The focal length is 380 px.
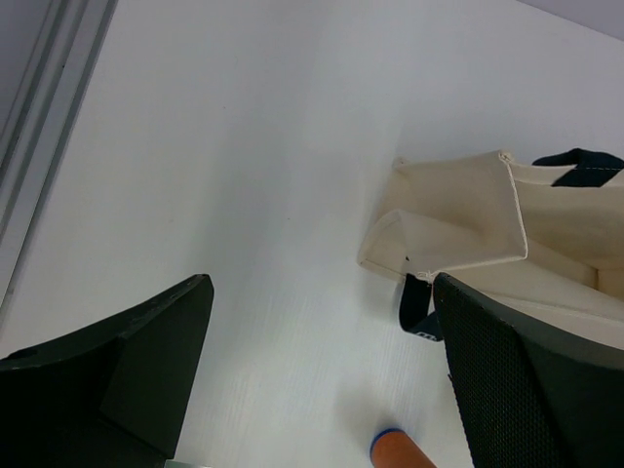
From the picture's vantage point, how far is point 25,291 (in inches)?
16.62

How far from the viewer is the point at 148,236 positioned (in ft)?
1.464

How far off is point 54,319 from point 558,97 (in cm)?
72.0

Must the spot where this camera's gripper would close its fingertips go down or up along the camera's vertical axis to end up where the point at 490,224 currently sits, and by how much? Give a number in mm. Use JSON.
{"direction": "up", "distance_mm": 27}

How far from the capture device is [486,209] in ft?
0.942

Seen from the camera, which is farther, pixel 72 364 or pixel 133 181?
pixel 133 181

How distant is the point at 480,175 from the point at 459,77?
0.311 meters

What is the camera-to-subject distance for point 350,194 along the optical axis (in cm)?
48.7

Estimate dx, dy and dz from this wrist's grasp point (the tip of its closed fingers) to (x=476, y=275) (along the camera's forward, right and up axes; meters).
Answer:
(0.170, 0.133, -0.015)

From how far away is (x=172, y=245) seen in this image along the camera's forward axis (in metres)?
0.449

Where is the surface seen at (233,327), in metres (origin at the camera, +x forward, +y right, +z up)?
(0.451, -0.099, -0.110)

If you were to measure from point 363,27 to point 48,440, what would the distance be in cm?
55.7

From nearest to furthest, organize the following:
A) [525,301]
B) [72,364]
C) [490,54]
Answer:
[72,364] → [525,301] → [490,54]

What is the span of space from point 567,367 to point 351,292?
410mm

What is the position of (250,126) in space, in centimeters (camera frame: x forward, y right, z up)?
(47.6, -8.4, 13.5)

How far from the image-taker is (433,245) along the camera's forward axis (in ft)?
1.001

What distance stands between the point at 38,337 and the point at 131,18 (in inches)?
15.54

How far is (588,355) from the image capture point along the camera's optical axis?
0.078 m

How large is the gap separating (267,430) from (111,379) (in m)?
0.418

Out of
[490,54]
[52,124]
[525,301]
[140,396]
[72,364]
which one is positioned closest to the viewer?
[72,364]

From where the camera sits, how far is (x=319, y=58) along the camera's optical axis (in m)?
0.498

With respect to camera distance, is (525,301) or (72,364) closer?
(72,364)

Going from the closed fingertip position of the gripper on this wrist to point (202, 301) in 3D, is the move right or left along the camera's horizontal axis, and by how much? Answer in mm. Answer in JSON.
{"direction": "left", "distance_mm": 42}

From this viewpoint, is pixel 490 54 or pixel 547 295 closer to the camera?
pixel 547 295

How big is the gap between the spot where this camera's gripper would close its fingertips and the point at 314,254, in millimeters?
324

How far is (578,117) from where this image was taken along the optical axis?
54.9cm

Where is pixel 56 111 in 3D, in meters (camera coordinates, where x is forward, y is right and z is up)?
(0.451, -0.313, 0.147)
